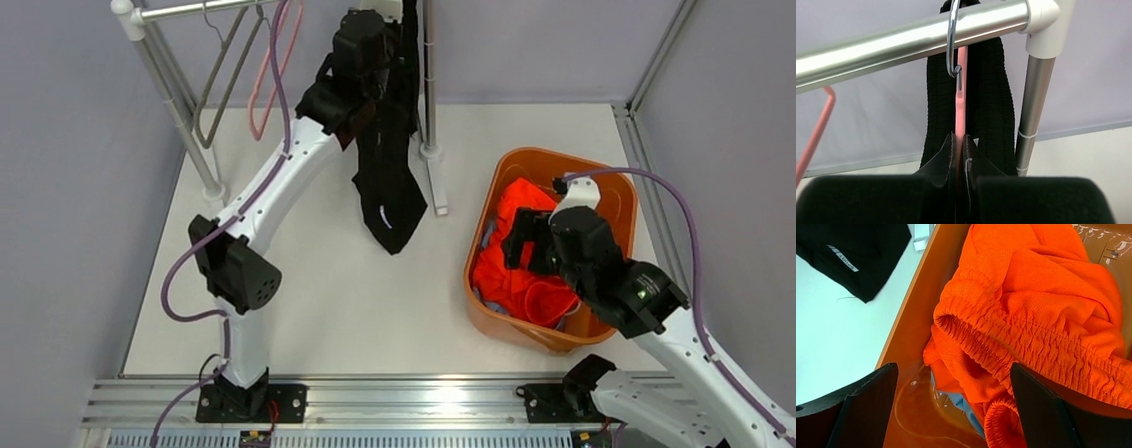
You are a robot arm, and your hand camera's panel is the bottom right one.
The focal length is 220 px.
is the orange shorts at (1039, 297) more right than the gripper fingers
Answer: yes
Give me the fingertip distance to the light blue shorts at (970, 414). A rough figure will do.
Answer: 17 cm
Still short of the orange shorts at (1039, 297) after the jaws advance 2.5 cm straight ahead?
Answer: yes
